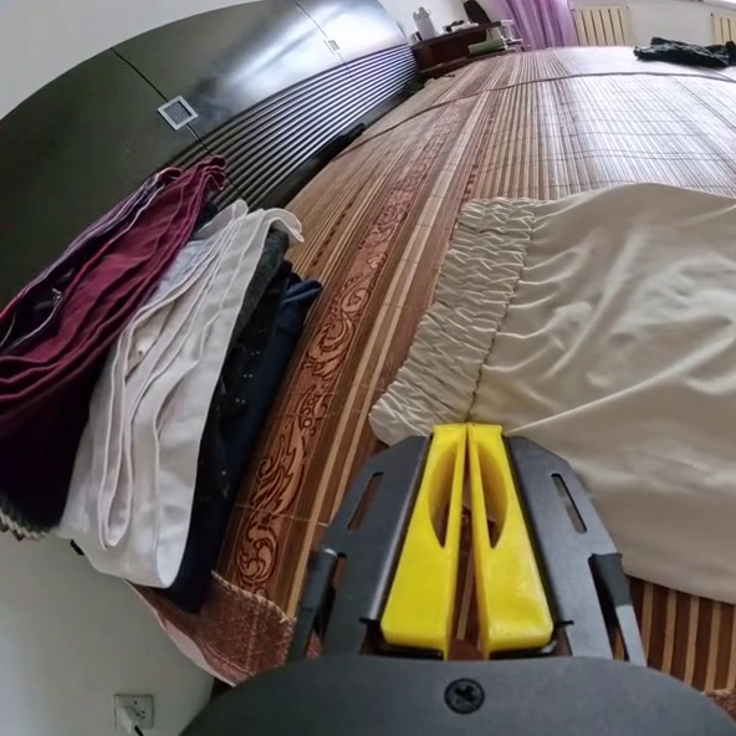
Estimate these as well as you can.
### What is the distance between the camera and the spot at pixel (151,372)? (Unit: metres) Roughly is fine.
~0.23 m.

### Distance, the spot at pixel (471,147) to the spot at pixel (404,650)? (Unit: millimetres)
~684 mm.

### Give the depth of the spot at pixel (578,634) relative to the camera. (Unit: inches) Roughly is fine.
~2 in.

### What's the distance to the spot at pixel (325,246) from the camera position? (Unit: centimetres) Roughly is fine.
~55 cm.

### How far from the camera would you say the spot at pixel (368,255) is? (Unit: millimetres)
~447 mm.

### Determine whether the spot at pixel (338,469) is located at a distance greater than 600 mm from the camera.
No.

